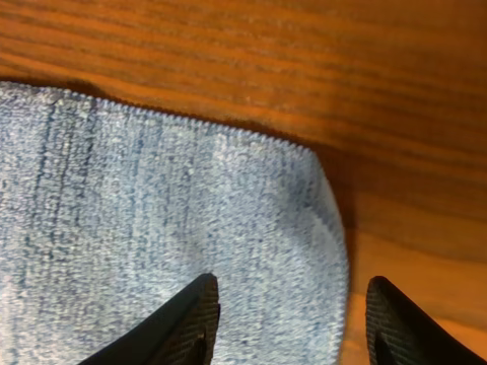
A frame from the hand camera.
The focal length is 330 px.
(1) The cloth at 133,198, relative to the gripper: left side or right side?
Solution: left
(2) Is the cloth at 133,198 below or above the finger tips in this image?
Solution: above
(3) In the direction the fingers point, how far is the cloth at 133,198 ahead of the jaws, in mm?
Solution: 48
